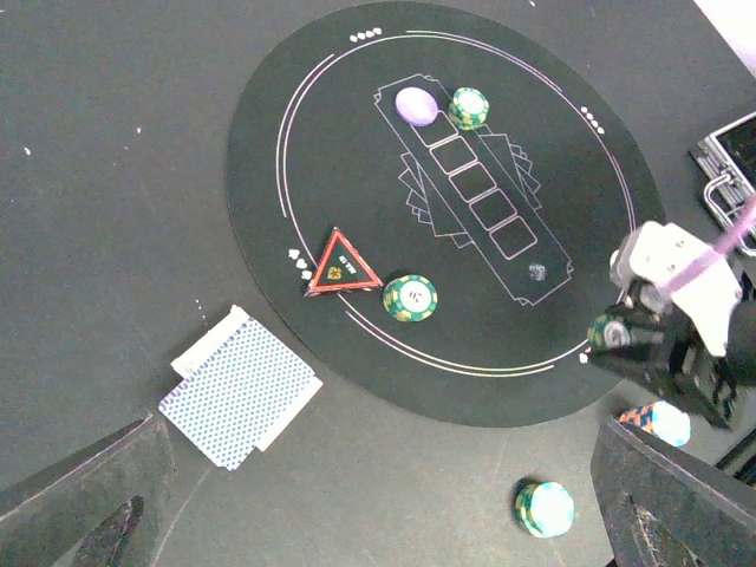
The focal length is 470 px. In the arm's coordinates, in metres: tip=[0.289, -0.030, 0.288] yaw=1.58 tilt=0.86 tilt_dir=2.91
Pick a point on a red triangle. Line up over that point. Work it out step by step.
Red triangle: at (343, 271)
Spot straight below the gripper: (286, 464)
Offset right in the picture ≈ 0.034 m
Offset up in the picture ≈ 0.155 m
Picture right, in the arm's axes = (cos(yaw), sin(yaw)) = (cos(1.58), sin(1.58)) = (-0.009, 1.000)
Picture up, in the arm's axes = (-sin(yaw), cos(yaw)) = (-1.000, -0.009)
Move = offset right × picture right + offset up × picture up = 0.034 × (-0.009, 1.000) + 0.155 × (-1.000, -0.009) = (-0.155, 0.033) m
New position = tip + move = (0.289, -0.030) + (-0.155, 0.033) = (0.134, 0.003) m
Distance to move = √((-0.155)² + 0.033²) = 0.158 m
Lined up already (within 0.02 m)? 0.158 ≥ 0.02, so no
